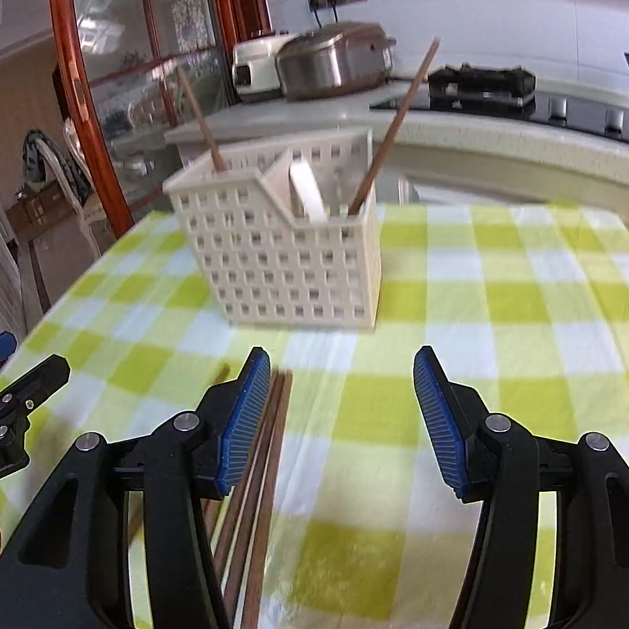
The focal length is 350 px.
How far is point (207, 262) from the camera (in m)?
0.272
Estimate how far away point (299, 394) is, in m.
0.246
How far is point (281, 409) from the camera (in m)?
0.234
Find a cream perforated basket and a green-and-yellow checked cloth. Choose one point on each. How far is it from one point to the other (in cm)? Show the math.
Cream perforated basket: pixel (271, 266), depth ≈ 26.0 cm
Green-and-yellow checked cloth: pixel (546, 309), depth ≈ 27.3 cm
Gap in the image plane ≈ 24.1 cm
Depth gap = 27.3 - 26.0 = 1.3 cm
Total distance = sqrt(gap in the image plane^2 + depth gap^2) = sqrt(24.1^2 + 1.3^2) = 24.1 cm
